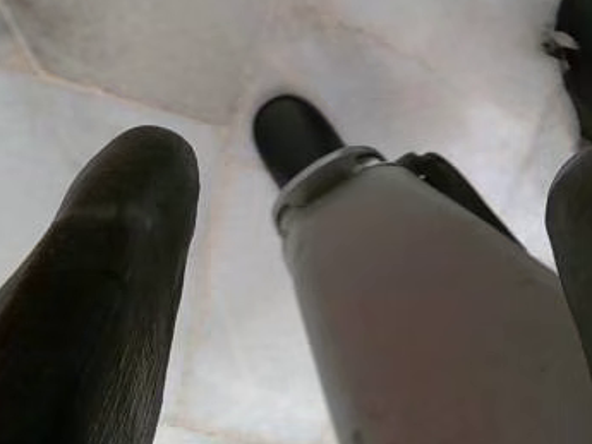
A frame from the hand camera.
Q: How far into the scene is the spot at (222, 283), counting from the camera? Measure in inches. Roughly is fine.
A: ~26 in.
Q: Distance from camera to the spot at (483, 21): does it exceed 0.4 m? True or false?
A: True.
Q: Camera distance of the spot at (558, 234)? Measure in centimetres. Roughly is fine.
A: ~10 cm.
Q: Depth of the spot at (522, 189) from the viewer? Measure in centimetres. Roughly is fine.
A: ~66 cm.
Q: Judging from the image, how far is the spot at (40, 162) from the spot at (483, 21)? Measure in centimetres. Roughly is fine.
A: ~42 cm.
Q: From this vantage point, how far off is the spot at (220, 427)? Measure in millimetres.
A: ~701 mm.
